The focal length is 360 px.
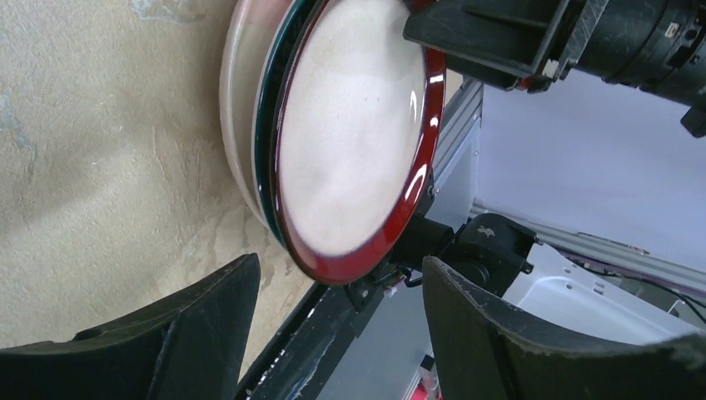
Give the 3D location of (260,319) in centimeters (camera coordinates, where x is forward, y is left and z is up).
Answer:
(28.5, 7.8, -9.4)

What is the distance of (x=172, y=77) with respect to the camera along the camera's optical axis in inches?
6.83

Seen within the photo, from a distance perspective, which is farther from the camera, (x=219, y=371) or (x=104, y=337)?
(x=219, y=371)

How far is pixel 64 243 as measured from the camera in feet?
0.511

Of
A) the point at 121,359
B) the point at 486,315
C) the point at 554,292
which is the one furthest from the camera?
the point at 554,292

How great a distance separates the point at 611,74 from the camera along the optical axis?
227mm

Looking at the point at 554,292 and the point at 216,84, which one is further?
the point at 554,292

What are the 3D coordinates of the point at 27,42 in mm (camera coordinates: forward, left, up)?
(128, 118, 57)

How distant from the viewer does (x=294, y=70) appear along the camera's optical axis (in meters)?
0.158

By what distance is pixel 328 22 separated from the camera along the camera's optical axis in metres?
0.188

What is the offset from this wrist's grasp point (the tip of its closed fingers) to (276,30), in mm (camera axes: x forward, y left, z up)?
(4, 27, 97)

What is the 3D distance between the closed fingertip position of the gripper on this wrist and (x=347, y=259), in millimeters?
120

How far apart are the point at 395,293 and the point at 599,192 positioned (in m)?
0.375

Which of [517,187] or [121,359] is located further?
[517,187]

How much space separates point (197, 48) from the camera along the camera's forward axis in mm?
179

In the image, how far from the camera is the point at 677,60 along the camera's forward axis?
20.8 cm

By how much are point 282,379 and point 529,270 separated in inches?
9.98

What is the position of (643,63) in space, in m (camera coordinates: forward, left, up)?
(0.213, -0.171, 0.082)

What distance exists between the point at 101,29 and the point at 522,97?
551 millimetres

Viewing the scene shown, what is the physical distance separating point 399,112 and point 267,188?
14.0cm

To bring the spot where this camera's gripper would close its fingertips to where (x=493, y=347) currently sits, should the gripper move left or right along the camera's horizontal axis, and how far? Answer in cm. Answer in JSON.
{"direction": "right", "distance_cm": 3.4}

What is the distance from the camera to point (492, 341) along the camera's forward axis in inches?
2.81

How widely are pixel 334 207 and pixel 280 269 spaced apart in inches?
3.13

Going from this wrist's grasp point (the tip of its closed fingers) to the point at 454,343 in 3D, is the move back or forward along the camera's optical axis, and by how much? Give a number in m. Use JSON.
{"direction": "back", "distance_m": 0.050}

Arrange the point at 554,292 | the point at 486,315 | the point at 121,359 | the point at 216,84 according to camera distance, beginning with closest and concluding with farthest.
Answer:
the point at 121,359, the point at 486,315, the point at 216,84, the point at 554,292

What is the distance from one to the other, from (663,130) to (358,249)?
0.462 metres

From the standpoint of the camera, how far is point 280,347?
32.1 centimetres
